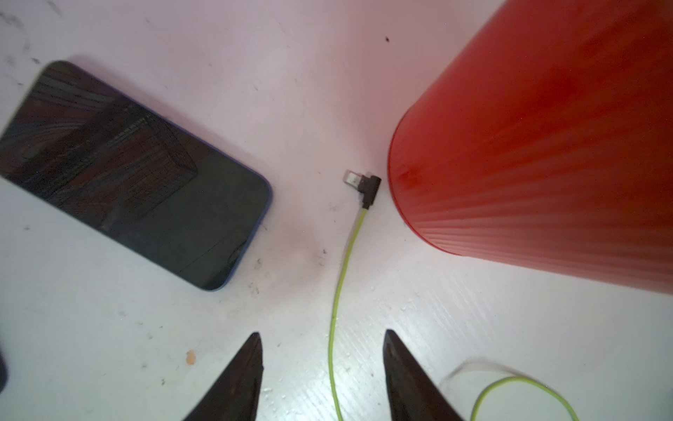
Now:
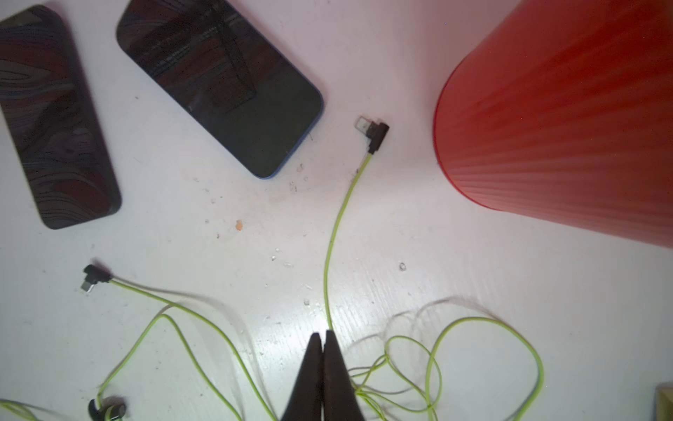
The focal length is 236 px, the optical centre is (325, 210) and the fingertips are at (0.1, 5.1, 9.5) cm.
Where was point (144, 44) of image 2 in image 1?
[33, 164]
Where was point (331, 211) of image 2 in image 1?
[304, 304]
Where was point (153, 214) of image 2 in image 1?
[60, 379]
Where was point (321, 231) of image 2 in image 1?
[298, 333]
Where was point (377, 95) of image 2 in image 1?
[323, 164]
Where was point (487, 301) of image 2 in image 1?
[496, 356]
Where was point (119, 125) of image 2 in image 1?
[2, 270]
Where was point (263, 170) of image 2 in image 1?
[212, 280]
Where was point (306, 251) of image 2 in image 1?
[284, 364]
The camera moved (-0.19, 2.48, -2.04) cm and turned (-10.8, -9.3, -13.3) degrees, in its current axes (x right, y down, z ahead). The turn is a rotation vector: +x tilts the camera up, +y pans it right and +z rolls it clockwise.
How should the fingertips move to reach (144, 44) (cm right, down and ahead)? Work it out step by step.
Same point in image 1: (33, 164)
Lens distortion: small
Without the rotation = (33, 164) rotated by (10.8, 9.3, 13.3) degrees = (118, 70)
Parallax in x = 118 - 144 = -26 px
Pixels from centre = 118 - 325 = -207 px
Depth = (focal length · move right - pixels from centre · move ahead) / parallax = (236 · (-0.19) - (-207) · (-2.04)) / (-26) = (-44.84 - 422.28) / (-26) = -467.12 / (-26) = 18.0 cm
Right of the camera ≈ -13.8 cm
Down from the camera ≈ -11.8 cm
From the fingertips = (right, down, depth) - fingertips = (-13.8, -11.8, 18.0) - (0.1, 5.1, 9.5) = (-13.9, -16.9, 8.5) cm
If I closed now, would that point be between the fingertips? no
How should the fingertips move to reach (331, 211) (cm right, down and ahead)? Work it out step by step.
Same point in image 1: (304, 304)
Lens distortion: small, but non-square pixels can throw off triangulation
Estimated depth ≈ 17.7 cm
Right of the camera = (x - centre x) · depth / focal length = (331 - 325) · 17.7 / 236 = 0.4 cm
Down from the camera = (y - centre y) · depth / focal length = (211 - 210) · 17.7 / 236 = 0.1 cm
From the fingertips = (right, down, depth) - fingertips = (0.4, 0.1, 17.7) - (0.1, 5.1, 9.5) = (0.3, -5.0, 8.2) cm
If I closed now, would that point be between the fingertips? no
